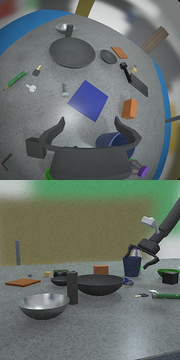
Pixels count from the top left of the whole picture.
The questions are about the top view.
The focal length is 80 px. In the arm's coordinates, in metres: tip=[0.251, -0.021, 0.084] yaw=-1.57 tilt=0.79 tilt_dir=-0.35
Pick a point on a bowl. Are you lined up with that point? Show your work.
Bowl: pixel (71, 52)
Spot straight below the gripper: (80, 121)
Offset right in the image ≈ -0.048 m
Offset up in the image ≈ 0.259 m
Image right, in the arm's axes = (cos(yaw), sin(yaw)) = (cos(-1.57), sin(-1.57)) = (0.001, -1.000)
Image up, in the arm's axes = (-sin(yaw), cos(yaw)) = (1.000, 0.001)
Move = offset right × image right + offset up × image up = -0.048 × (0.001, -1.000) + 0.259 × (1.000, 0.001) = (0.259, 0.048) m
Goal = tip + move = (0.251, -0.021) + (0.259, 0.048) = (0.510, 0.027) m
Distance to move = √(0.259² + 0.048²) = 0.263 m
Lined up (within 0.02 m)? 0.263 ≥ 0.02, so no
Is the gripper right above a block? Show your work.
Block: pixel (129, 109)
Spot straight below the gripper: (80, 121)
Offset right in the image ≈ 0.156 m
Offset up in the image ≈ 0.030 m
Image right, in the arm's axes = (cos(yaw), sin(yaw)) = (cos(-1.57), sin(-1.57)) = (0.001, -1.000)
Image up, in the arm's axes = (-sin(yaw), cos(yaw)) = (1.000, 0.001)
Move = offset right × image right + offset up × image up = 0.156 × (0.001, -1.000) + 0.030 × (1.000, 0.001) = (0.030, -0.156) m
Goal = tip + move = (0.251, -0.021) + (0.030, -0.156) = (0.281, -0.177) m
Distance to move = √(0.030² + (-0.156)²) = 0.159 m
Lined up (within 0.02 m)? 0.159 ≥ 0.02, so no
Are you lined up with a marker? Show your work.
Marker: pixel (16, 79)
Spot straight below the gripper: (80, 121)
Offset right in the image ≈ -0.223 m
Offset up in the image ≈ 0.102 m
Image right, in the arm's axes = (cos(yaw), sin(yaw)) = (cos(-1.57), sin(-1.57)) = (0.001, -1.000)
Image up, in the arm's axes = (-sin(yaw), cos(yaw)) = (1.000, 0.001)
Move = offset right × image right + offset up × image up = -0.223 × (0.001, -1.000) + 0.102 × (1.000, 0.001) = (0.102, 0.223) m
Goal = tip + move = (0.251, -0.021) + (0.102, 0.223) = (0.353, 0.202) m
Distance to move = √(0.102² + 0.223²) = 0.245 m
Lined up (within 0.02 m)? 0.245 ≥ 0.02, so no
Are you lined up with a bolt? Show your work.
Bolt: pixel (64, 93)
Spot straight below the gripper: (80, 121)
Offset right in the image ≈ -0.051 m
Offset up in the image ≈ 0.070 m
Image right, in the arm's axes = (cos(yaw), sin(yaw)) = (cos(-1.57), sin(-1.57)) = (0.001, -1.000)
Image up, in the arm's axes = (-sin(yaw), cos(yaw)) = (1.000, 0.001)
Move = offset right × image right + offset up × image up = -0.051 × (0.001, -1.000) + 0.070 × (1.000, 0.001) = (0.070, 0.051) m
Goal = tip + move = (0.251, -0.021) + (0.070, 0.051) = (0.321, 0.030) m
Distance to move = √(0.070² + 0.051²) = 0.087 m
Lined up (within 0.02 m)? 0.087 ≥ 0.02, so no
